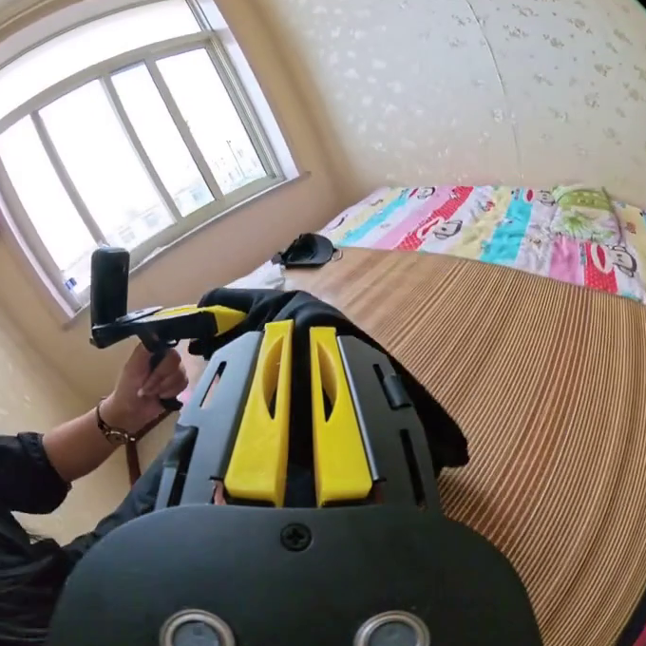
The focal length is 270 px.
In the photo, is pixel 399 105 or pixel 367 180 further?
pixel 367 180

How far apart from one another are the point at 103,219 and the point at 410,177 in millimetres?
1840

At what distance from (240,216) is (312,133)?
0.84 metres

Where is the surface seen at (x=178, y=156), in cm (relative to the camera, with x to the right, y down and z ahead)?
(-88.1, -107.2, 132.9)

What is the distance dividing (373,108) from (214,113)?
105.1 centimetres

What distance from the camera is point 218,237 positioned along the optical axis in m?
1.46

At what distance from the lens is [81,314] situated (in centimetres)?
106.3

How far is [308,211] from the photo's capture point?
1778 millimetres

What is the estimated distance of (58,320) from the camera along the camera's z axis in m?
0.98

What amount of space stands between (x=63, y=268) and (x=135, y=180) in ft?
2.22

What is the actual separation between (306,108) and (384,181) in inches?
30.91

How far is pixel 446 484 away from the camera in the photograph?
1.076 ft

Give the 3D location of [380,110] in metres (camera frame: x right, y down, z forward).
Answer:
(0.367, -1.225, 1.256)

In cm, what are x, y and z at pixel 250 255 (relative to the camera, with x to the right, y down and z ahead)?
(-45.1, -43.2, 160.3)

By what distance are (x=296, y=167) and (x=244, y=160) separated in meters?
0.38

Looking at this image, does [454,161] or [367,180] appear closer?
[454,161]

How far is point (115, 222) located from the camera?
1.19 m

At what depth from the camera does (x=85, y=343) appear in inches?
43.52

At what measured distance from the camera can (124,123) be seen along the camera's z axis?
1.04m

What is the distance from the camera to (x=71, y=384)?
1.08 meters
